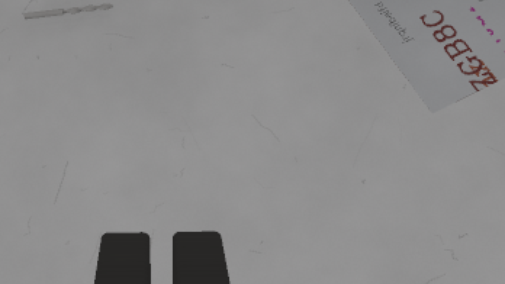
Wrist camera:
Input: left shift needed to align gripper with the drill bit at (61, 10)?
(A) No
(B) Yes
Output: B
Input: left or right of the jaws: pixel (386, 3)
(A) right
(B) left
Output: A
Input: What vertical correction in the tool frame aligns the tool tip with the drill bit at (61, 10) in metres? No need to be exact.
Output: 0.01 m up
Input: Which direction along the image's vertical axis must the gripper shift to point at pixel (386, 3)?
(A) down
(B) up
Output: B
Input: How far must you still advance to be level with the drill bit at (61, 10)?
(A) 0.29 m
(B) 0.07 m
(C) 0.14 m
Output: A
